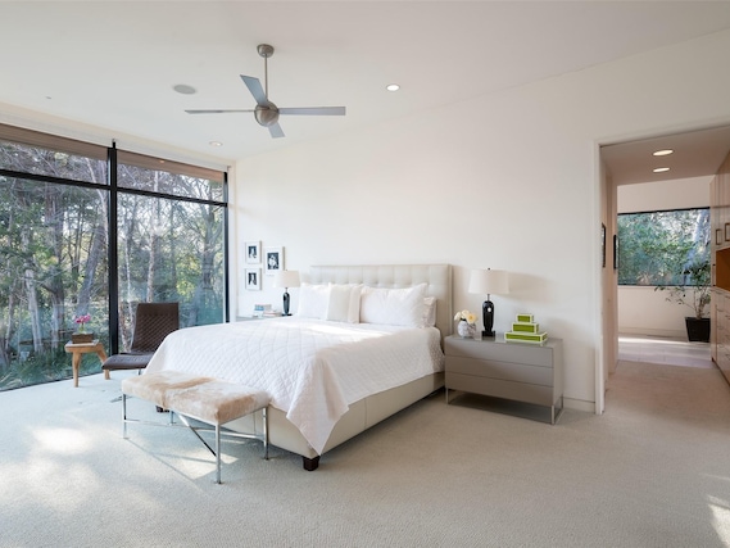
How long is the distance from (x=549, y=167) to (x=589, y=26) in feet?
3.76

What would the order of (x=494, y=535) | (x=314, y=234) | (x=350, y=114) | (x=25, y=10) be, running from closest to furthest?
(x=494, y=535) → (x=25, y=10) → (x=350, y=114) → (x=314, y=234)

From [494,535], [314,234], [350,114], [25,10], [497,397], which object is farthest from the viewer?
[314,234]

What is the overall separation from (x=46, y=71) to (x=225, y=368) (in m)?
3.12

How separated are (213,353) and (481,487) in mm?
2117

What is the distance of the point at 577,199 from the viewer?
11.7 ft

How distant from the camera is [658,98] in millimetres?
3233

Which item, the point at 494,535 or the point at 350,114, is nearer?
the point at 494,535

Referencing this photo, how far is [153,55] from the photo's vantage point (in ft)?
10.5

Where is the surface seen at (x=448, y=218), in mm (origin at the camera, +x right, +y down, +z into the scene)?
(901, -599, 4261)

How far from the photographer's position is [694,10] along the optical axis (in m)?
2.74

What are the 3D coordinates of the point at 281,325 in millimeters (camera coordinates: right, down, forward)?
(-829, 508, 3861)

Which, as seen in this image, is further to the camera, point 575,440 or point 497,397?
point 497,397

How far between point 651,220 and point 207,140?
26.4ft

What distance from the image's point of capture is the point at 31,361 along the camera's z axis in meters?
4.39

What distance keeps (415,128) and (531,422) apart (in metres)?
3.25

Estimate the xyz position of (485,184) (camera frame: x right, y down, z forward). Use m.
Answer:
(1.23, -0.92, 4.04)

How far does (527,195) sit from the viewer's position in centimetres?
381

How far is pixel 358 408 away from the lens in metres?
2.82

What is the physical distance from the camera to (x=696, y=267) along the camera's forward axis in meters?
7.09

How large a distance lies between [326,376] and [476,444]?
4.05 ft

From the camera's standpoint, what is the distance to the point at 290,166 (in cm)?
567

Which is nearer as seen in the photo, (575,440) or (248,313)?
(575,440)
